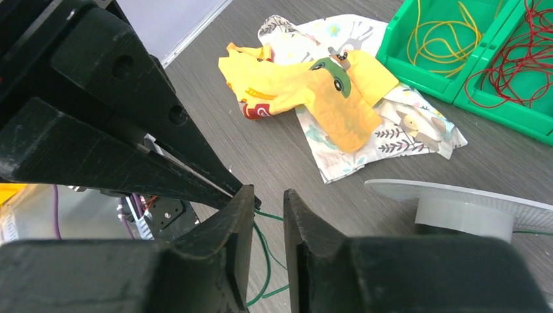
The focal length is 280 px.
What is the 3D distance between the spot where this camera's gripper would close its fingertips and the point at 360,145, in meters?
0.286

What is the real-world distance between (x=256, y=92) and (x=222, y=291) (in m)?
0.448

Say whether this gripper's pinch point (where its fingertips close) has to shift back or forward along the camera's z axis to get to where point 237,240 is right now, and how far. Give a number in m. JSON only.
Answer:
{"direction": "back", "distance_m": 0.052}

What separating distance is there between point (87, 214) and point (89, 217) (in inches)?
0.53

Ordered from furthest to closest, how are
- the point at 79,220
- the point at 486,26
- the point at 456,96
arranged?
the point at 79,220 > the point at 486,26 > the point at 456,96

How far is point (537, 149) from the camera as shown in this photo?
0.354 metres

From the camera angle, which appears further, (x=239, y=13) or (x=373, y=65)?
(x=239, y=13)

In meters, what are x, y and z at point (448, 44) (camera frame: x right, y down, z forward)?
(0.262, -0.174, 0.418)

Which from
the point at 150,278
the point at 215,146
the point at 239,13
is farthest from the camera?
the point at 239,13

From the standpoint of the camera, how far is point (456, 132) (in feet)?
1.188

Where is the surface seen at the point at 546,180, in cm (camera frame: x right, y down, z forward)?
(33.7, 2.6, 34.3)

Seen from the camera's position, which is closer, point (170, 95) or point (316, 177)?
point (170, 95)

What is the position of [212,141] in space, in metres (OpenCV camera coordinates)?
(-0.117, -0.037, 0.552)

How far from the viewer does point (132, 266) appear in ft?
0.111

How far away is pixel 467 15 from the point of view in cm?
41.5

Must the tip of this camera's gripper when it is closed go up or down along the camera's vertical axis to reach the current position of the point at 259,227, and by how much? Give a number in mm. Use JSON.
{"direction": "down", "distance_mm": 95}

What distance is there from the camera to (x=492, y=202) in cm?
22.0

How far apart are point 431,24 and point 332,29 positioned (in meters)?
0.152

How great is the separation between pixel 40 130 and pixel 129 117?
27 mm

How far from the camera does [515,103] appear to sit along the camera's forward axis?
1.098 ft

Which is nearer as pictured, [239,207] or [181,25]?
[239,207]

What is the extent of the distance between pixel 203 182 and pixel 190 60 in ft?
1.847

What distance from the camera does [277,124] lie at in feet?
1.659

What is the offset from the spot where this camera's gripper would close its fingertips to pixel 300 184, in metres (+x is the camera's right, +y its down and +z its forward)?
(0.049, 0.022, 0.314)

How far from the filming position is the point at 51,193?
2.330 ft

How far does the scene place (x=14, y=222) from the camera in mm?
743

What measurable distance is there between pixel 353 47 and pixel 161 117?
0.408 metres
